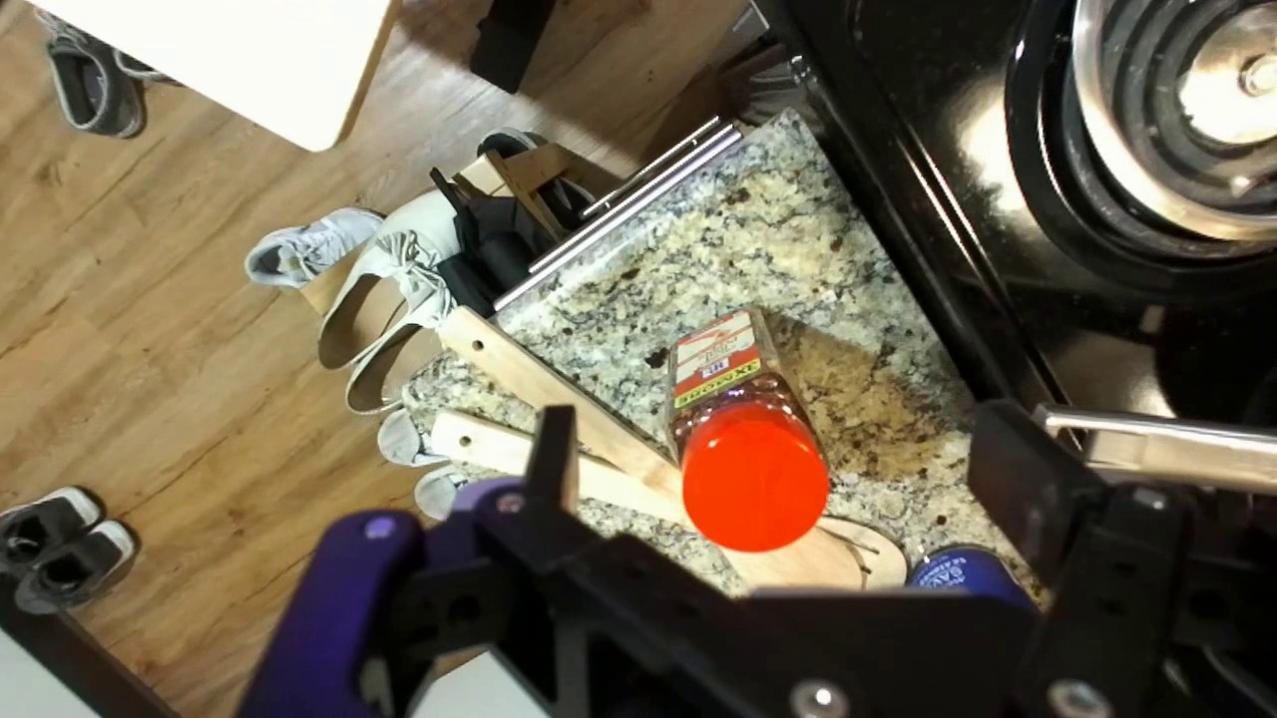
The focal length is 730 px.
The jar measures 54 millimetres across.
